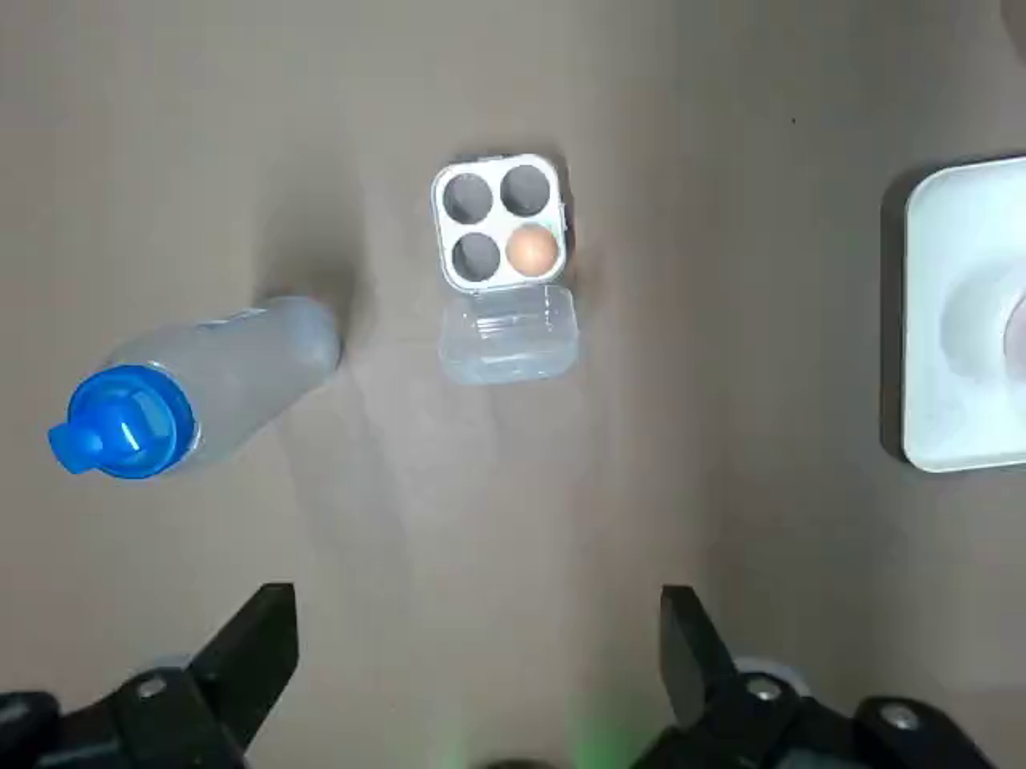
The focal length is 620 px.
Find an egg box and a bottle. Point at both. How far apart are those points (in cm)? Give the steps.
Egg box: at (500, 225), depth ≈ 50.4 cm
Bottle: at (191, 394), depth ≈ 34.1 cm
Offset in the image plane ≈ 21.6 cm
Depth offset = 50.4 - 34.1 = 16.3 cm
Total distance = sqrt(offset in the image plane^2 + depth offset^2) = sqrt(21.6^2 + 16.3^2) = 27.1 cm
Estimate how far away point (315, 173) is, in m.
0.53
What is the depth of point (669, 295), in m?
0.54
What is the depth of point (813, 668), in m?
0.63
